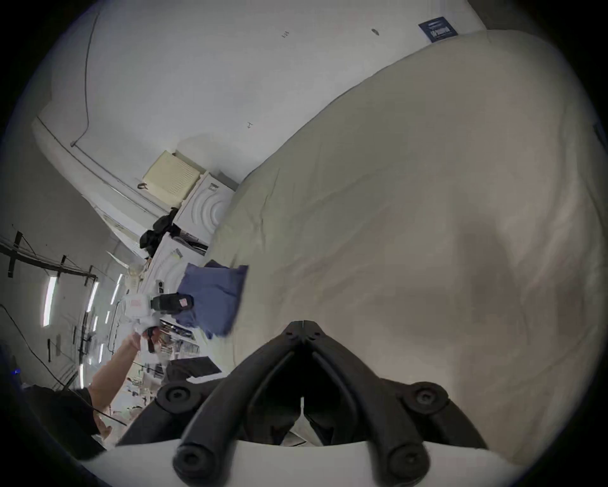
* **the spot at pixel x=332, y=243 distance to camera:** 9 in
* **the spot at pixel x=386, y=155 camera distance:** 9 in
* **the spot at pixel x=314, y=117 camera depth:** 34 in
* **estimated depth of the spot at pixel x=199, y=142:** 48 in
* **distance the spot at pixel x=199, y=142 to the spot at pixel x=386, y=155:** 64 in
